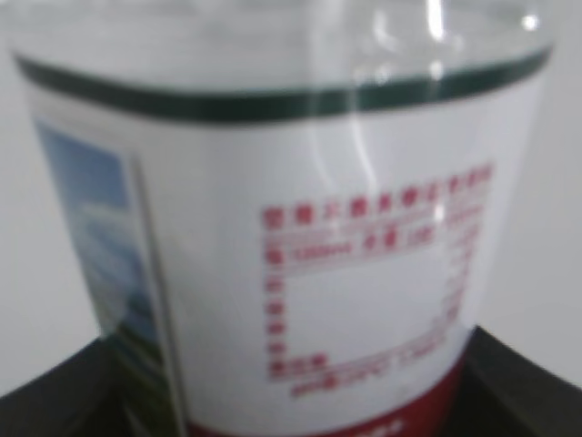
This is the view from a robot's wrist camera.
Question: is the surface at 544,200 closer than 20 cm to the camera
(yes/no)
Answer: No.

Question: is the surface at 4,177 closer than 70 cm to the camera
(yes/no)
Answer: Yes.

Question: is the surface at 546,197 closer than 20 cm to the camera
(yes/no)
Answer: No.

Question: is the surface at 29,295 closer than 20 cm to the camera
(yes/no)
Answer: No.

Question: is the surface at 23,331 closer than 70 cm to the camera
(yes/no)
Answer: Yes.

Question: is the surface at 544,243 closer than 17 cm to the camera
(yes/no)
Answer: No.

